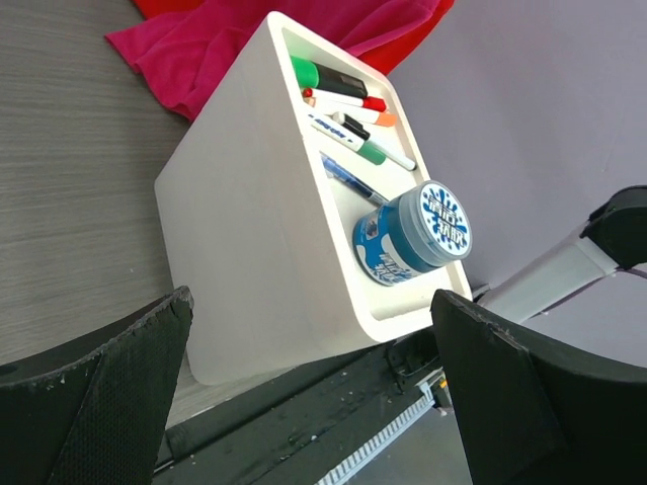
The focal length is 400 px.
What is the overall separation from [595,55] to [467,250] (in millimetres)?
657

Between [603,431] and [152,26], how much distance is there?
676 mm

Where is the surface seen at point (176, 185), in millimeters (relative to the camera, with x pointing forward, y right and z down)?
(443, -164, -63)

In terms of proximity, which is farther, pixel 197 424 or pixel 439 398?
pixel 439 398

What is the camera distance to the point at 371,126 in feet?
1.33

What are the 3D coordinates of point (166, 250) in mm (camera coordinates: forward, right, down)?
(478, -189, 10)

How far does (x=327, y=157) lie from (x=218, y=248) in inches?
5.39

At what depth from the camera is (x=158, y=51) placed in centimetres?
55.5

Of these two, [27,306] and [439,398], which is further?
[439,398]

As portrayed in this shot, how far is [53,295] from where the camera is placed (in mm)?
391

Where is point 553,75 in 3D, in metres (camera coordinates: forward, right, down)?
(0.757, 0.443, -0.322)

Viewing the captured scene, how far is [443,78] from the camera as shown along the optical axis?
91.0 cm

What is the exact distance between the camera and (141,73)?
54.7 centimetres

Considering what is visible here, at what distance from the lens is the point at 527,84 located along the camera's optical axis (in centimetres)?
79.2

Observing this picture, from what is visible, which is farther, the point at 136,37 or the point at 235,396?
the point at 136,37

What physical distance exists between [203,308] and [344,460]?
0.957 feet

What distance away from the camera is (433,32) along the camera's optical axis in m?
0.91

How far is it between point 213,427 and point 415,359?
351 mm

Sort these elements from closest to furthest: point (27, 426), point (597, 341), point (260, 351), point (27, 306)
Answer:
point (27, 426)
point (260, 351)
point (27, 306)
point (597, 341)

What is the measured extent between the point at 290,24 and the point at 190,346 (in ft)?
1.11

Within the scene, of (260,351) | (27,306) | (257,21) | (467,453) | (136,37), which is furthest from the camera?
(257,21)

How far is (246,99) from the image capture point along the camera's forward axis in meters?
0.33

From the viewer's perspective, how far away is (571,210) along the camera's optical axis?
77.6cm
